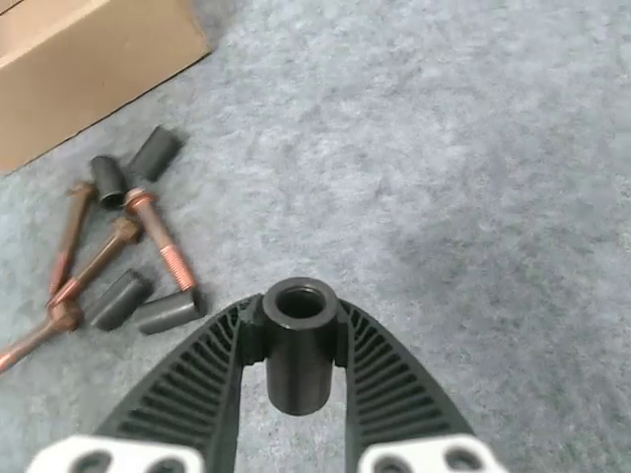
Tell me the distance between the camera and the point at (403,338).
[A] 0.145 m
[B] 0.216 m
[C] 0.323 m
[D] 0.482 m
[B] 0.216 m
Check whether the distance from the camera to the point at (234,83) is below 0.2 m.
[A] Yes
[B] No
[B] No
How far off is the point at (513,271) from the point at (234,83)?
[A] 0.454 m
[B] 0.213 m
[B] 0.213 m
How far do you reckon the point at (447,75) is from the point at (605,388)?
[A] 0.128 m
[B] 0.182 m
[B] 0.182 m
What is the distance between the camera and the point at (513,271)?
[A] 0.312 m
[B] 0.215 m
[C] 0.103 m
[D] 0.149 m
[B] 0.215 m
